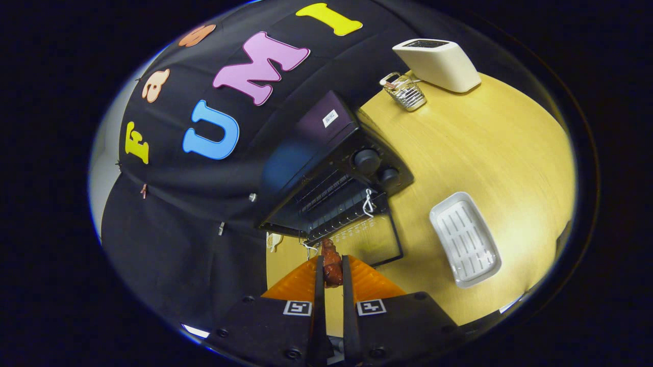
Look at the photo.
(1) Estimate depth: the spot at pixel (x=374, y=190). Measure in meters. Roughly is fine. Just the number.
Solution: 0.31
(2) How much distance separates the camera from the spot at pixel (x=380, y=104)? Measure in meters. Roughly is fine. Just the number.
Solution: 0.52
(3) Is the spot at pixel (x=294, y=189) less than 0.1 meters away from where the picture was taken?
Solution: nope
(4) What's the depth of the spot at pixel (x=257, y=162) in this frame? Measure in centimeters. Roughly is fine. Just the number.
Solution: 82
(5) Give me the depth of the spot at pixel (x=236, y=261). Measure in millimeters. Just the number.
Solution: 834
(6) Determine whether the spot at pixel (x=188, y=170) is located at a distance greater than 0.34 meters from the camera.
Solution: yep
